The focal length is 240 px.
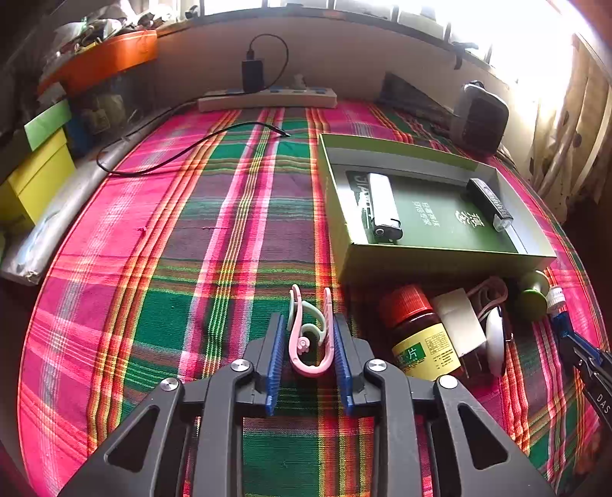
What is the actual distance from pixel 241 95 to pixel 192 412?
44.7cm

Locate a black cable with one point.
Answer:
(183, 151)

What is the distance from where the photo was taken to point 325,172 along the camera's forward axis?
0.171 metres

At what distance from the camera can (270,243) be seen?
0.532 feet

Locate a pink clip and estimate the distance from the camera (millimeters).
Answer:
[308, 367], 101 millimeters

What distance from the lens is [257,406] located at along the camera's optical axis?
0.213 feet

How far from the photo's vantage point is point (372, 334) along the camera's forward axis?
0.417 feet

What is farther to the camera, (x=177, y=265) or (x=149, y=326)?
(x=177, y=265)

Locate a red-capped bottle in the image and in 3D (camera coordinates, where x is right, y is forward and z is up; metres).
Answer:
(416, 332), at (0.053, 0.101, -0.035)

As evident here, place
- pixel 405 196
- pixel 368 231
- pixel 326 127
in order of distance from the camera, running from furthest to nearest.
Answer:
pixel 326 127 → pixel 405 196 → pixel 368 231

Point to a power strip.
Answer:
(267, 99)

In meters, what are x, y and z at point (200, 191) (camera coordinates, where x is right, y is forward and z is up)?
(-0.097, 0.196, 0.063)

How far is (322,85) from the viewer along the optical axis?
0.414 metres

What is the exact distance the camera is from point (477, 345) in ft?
0.342

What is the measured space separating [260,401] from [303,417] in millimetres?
47

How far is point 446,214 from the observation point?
19.6 centimetres

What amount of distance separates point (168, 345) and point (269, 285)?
7.3cm

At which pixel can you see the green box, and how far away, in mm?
[439,263], 127 mm

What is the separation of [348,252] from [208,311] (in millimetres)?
87

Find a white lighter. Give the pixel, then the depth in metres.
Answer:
(382, 202), 0.179 metres

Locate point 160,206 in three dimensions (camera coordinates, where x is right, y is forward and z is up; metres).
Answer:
(-0.132, 0.182, 0.049)

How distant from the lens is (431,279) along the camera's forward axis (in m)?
0.141

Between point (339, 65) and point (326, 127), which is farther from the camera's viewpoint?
point (339, 65)
